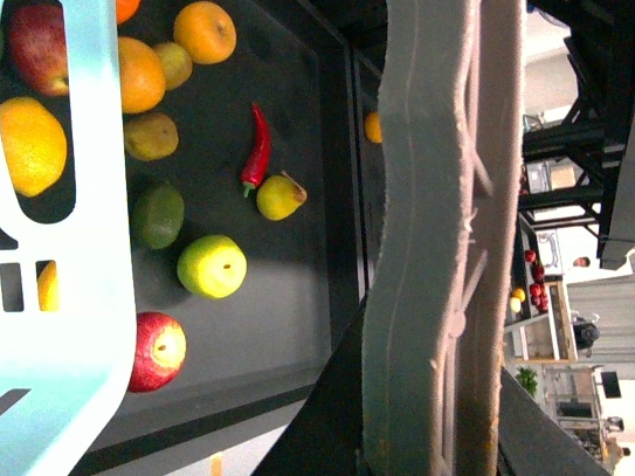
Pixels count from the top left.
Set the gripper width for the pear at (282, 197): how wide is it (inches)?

Best guess: 3 inches.

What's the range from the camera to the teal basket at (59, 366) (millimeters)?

Maybe 210 millimeters.

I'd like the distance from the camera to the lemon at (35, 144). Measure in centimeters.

40 centimeters, roughly.

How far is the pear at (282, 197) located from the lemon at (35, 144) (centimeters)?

approx 37 centimeters

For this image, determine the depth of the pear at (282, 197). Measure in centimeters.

Approximately 73 centimeters.

